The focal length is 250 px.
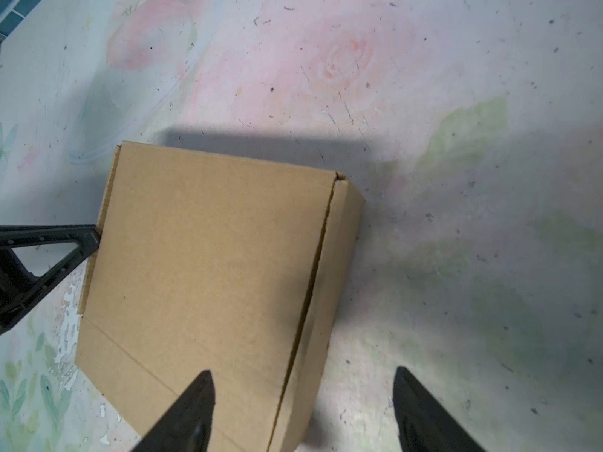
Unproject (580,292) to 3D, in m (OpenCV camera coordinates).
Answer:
(0.124, 0.027, 0.112)

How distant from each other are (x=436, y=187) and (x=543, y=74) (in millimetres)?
68

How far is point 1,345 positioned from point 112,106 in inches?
14.76

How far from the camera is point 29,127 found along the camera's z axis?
0.406 meters

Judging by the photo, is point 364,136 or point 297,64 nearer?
point 364,136

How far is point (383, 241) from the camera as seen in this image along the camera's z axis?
0.495ft

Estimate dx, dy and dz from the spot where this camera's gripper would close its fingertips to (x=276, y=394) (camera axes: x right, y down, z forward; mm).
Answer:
(-11, 22, 28)

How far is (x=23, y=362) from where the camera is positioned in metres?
0.333

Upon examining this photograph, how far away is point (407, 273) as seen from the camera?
0.143 meters

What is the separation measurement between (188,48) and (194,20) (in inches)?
1.01

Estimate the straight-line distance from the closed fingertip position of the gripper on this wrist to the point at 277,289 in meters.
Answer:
0.044

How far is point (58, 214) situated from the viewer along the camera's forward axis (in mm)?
332

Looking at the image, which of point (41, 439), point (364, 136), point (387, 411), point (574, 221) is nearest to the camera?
point (574, 221)

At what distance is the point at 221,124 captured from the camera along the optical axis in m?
0.222

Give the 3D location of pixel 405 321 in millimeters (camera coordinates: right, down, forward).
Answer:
(58, 50, 140)

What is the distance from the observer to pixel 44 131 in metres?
0.379

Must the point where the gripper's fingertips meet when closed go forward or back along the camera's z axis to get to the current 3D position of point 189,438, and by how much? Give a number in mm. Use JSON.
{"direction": "back", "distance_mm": 22}

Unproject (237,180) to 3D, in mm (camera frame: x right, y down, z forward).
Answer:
(-37, -24, 149)

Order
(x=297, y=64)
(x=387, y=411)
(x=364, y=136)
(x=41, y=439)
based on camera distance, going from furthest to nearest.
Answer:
1. (x=41, y=439)
2. (x=297, y=64)
3. (x=364, y=136)
4. (x=387, y=411)

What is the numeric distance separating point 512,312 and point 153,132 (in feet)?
1.039

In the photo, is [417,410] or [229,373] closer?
[417,410]

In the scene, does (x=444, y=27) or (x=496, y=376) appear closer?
(x=496, y=376)

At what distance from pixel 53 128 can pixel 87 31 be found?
0.434 ft

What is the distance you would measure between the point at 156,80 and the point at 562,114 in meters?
0.325

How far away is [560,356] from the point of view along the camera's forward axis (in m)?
0.112

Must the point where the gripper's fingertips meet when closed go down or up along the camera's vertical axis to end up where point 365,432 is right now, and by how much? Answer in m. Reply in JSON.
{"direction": "down", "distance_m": 0.056}

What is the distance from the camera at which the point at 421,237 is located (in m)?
0.142
